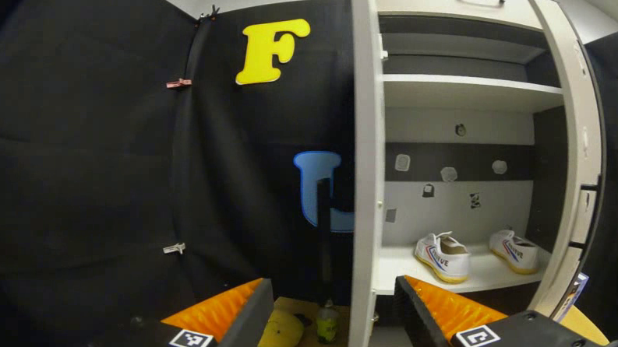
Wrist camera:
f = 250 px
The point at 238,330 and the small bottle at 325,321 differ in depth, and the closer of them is the point at 238,330.
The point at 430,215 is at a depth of 641 mm.
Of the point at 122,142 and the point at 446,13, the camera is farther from the point at 122,142.
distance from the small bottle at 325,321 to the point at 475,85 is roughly 776 mm
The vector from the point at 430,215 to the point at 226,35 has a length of 1119 mm.
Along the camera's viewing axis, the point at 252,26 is 872 mm out.
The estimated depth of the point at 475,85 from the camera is 377 mm.
